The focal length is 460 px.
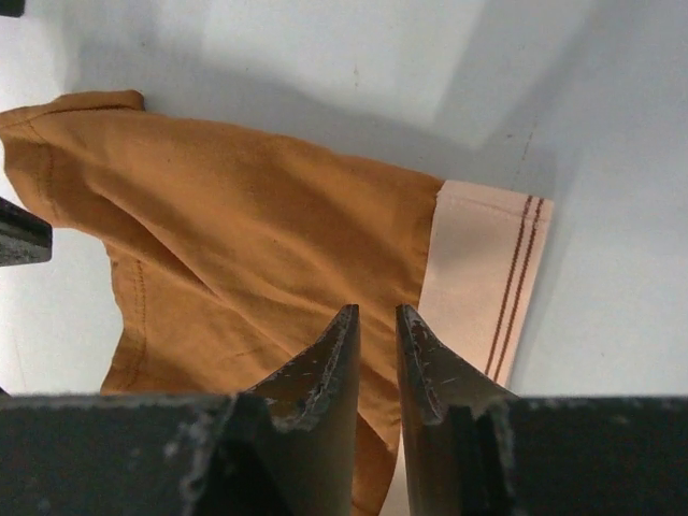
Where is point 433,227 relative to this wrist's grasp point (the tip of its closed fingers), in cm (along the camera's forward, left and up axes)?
(0.9, -2.0, 2.8)

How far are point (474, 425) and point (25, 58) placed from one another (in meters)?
0.29

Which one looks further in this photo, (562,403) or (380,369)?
(380,369)

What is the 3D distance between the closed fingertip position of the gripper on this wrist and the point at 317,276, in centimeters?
3.6

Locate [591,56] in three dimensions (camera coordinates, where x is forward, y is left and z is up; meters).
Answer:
(0.128, -0.072, 0.058)

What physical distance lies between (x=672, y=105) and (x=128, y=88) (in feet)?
0.71

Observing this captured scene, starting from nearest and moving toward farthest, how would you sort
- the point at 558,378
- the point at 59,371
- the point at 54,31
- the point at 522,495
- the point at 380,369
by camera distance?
the point at 522,495, the point at 558,378, the point at 380,369, the point at 54,31, the point at 59,371

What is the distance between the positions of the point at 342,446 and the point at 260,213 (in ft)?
0.36

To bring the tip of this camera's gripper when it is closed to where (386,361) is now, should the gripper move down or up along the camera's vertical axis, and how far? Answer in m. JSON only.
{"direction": "down", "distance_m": 0.023}

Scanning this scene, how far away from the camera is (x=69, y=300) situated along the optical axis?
296 mm

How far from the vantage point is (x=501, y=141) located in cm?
14.7

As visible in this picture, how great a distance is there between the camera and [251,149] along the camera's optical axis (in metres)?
0.17

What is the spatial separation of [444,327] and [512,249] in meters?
0.04

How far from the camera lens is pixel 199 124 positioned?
0.18 m

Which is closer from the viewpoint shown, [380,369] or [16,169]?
[380,369]

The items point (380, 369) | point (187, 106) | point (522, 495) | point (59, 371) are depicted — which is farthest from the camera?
point (59, 371)

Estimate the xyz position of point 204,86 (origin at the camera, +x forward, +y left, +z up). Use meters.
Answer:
(0.198, 0.058, 0.072)

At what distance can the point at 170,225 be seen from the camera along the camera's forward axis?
200 mm

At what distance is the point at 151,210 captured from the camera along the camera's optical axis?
20.2 cm

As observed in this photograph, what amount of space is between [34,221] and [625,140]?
0.21m

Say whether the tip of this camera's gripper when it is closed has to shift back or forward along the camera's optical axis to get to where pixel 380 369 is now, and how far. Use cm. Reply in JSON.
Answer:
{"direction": "forward", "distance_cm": 3.3}

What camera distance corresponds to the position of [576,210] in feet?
0.47

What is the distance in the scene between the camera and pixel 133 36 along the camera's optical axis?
208mm

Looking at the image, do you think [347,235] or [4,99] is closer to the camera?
[347,235]

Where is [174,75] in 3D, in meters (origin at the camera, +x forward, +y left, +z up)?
(0.204, 0.072, 0.078)

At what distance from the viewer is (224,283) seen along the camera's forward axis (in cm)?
19.9

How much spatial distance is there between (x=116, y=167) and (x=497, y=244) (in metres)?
0.16
